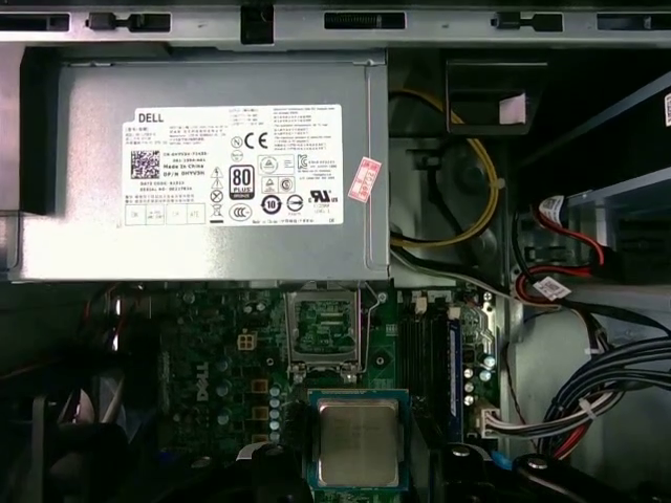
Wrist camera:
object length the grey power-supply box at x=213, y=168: 12 centimeters
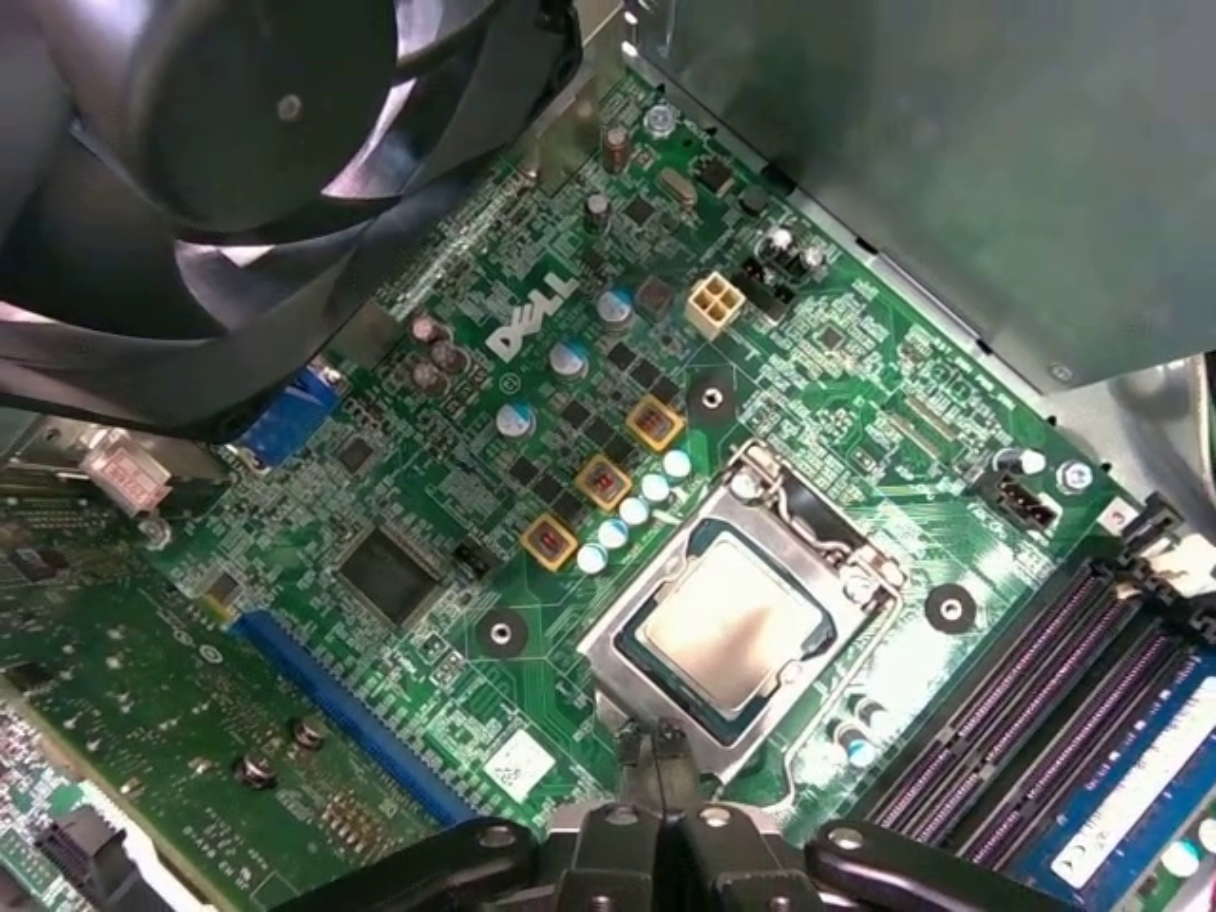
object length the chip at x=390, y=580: 2 centimeters
